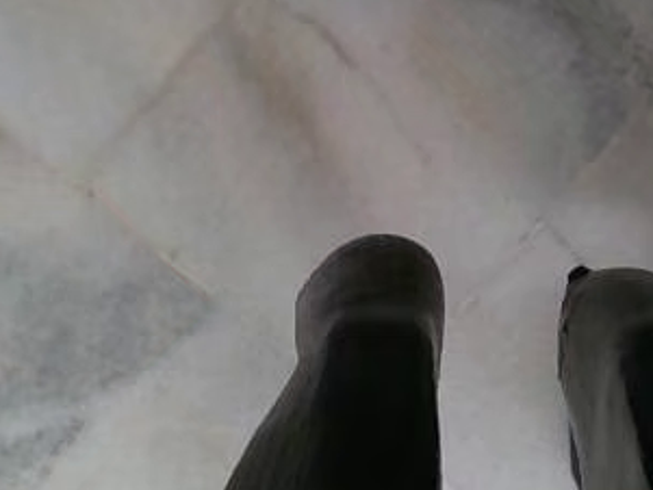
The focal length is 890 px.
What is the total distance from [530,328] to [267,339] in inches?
7.59

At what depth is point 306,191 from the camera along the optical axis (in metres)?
0.66

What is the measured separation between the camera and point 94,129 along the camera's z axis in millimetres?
689

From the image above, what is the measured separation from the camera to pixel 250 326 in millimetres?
677

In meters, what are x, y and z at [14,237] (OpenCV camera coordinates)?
(-0.234, -0.007, 0.705)

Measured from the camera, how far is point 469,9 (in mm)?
637

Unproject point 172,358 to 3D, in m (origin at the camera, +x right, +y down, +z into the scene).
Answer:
(-0.113, 0.084, 0.689)

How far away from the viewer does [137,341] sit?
693mm

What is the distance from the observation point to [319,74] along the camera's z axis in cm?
65.8

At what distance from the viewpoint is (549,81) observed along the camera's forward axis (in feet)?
2.06

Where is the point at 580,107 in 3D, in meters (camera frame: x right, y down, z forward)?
(0.182, -0.099, 0.626)

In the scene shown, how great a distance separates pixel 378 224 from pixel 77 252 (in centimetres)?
22.9

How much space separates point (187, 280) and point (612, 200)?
318 millimetres

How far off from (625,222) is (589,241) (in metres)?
0.03

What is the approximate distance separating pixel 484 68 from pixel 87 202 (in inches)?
12.30

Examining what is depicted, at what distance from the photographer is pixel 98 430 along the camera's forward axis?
70.3cm

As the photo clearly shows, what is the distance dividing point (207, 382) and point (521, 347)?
234 mm

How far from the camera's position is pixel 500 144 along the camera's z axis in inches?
25.11
